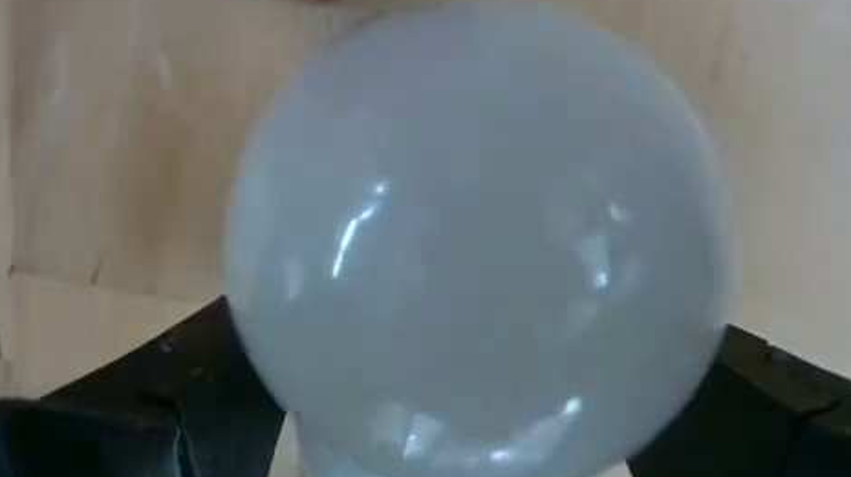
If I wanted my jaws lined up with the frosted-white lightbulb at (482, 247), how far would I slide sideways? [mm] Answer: Right by 3 mm.
